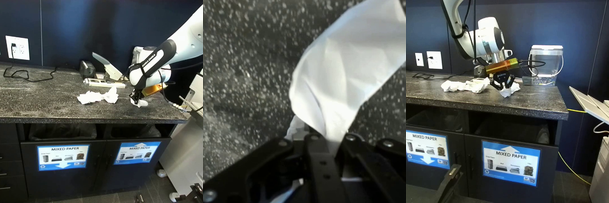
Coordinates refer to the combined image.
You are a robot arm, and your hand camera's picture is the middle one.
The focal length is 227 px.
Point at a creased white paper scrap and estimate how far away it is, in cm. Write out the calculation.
Location: (351, 64)
Opposite edges: (302, 120), (399, 2)
Size in the image = √((399 - 302)² + (120 - 2)²) = 153 px
Physical size ≈ 8.6 cm
Depth = focal length · physical size / size in the image = 227 · 8.6 / 153 = 12.8 cm
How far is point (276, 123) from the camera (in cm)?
18.4
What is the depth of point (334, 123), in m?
0.135
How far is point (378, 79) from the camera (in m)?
0.130
